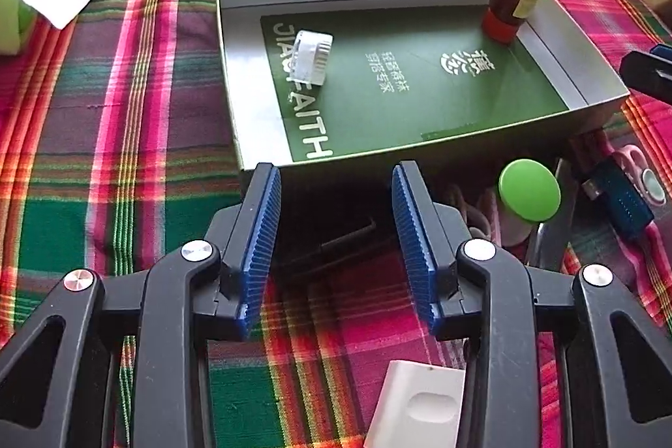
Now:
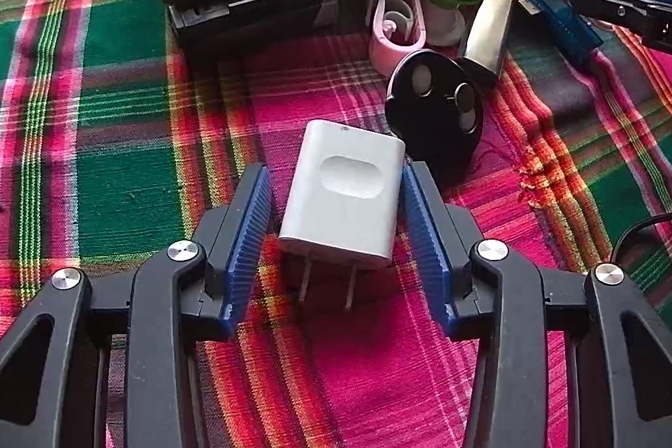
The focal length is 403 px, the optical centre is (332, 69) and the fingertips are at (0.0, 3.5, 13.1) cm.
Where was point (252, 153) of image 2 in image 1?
[342, 373]
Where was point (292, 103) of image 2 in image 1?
[377, 323]
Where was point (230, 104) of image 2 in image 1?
[319, 325]
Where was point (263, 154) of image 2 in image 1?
[352, 373]
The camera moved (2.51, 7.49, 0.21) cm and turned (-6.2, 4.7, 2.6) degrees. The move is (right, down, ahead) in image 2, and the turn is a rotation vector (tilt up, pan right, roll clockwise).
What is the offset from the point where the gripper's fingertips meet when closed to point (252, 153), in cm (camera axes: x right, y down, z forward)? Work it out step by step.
Match in image 1: (342, 373)
Lens distortion: too large to triangulate
Depth ≈ 13.5 cm
Right of the camera = (x - centre x) · depth / focal length = (252 - 332) · 13.5 / 403 = -2.7 cm
Down from the camera = (y - centre y) · depth / focal length = (153 - 69) · 13.5 / 403 = 2.8 cm
Offset = (right, down, depth) - fingertips = (-2.7, 2.8, 13.5) - (0.0, 3.5, 13.1) = (-2.7, -0.7, 0.4) cm
Between the fingers? maybe
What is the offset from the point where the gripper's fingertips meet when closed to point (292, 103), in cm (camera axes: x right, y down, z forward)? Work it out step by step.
Match in image 1: (377, 323)
Lens distortion: too large to triangulate
Depth ≈ 15.1 cm
Right of the camera = (x - centre x) · depth / focal length = (292 - 332) · 15.1 / 403 = -1.5 cm
Down from the camera = (y - centre y) · depth / focal length = (103 - 69) · 15.1 / 403 = 1.3 cm
Offset = (right, down, depth) - fingertips = (-1.5, 1.3, 15.1) - (0.0, 3.5, 13.1) = (-1.5, -2.2, 2.0) cm
Between the fingers? no
